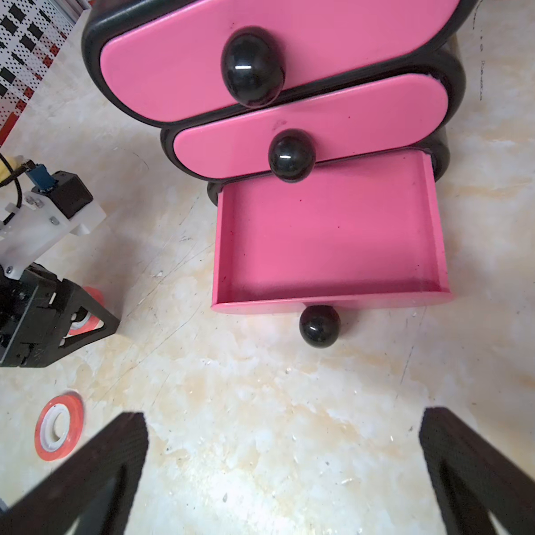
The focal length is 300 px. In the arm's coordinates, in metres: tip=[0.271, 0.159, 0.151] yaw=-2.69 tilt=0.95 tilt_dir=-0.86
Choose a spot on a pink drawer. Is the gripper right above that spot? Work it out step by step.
Pink drawer: pixel (385, 114)
Spot straight below the gripper: (347, 423)
Gap right in the picture ≈ 0.051 m
Gap up in the picture ≈ 0.154 m
Picture right, in the arm's axes = (cos(yaw), sin(yaw)) = (cos(-2.69), sin(-2.69)) = (-0.900, -0.436)
Picture up, in the arm's axes = (-sin(yaw), cos(yaw)) = (0.436, -0.900)
Move = gap right × picture right + gap up × picture up = 0.051 × (-0.900, -0.436) + 0.154 × (0.436, -0.900) = (0.021, -0.161) m
Goal = tip + move = (0.271, 0.159) + (0.021, -0.161) = (0.292, -0.002) m
Length of the move = √(0.021² + (-0.161)²) = 0.162 m
Lined up (within 0.02 m)? 0.162 ≥ 0.02, so no
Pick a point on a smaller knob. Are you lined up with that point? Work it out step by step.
Smaller knob: pixel (290, 151)
Spot straight below the gripper: (347, 423)
Gap right in the picture ≈ -0.006 m
Gap up in the picture ≈ 0.144 m
Picture right, in the arm's axes = (cos(yaw), sin(yaw)) = (cos(-2.69), sin(-2.69)) = (-0.900, -0.436)
Picture up, in the arm's axes = (-sin(yaw), cos(yaw)) = (0.436, -0.900)
Move = gap right × picture right + gap up × picture up = -0.006 × (-0.900, -0.436) + 0.144 × (0.436, -0.900) = (0.068, -0.127) m
Goal = tip + move = (0.271, 0.159) + (0.068, -0.127) = (0.339, 0.032) m
Length of the move = √(0.068² + (-0.127)²) = 0.144 m
Lined up (within 0.02 m)? 0.144 ≥ 0.02, so no
